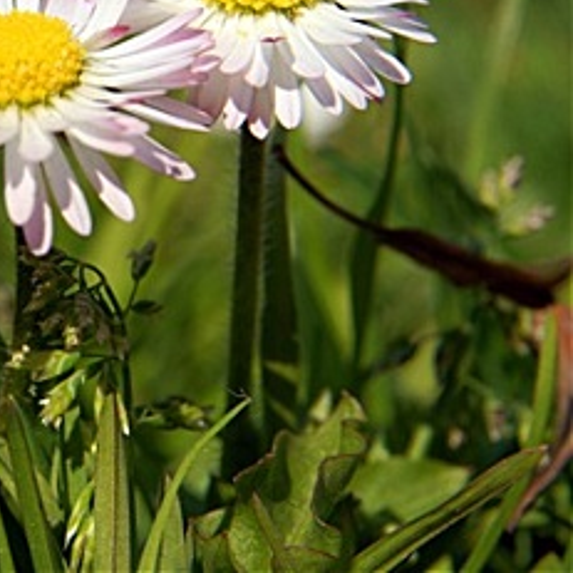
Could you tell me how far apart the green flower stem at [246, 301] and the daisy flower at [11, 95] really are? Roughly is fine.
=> 3 centimetres
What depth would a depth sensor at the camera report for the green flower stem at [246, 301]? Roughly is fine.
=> 18 centimetres
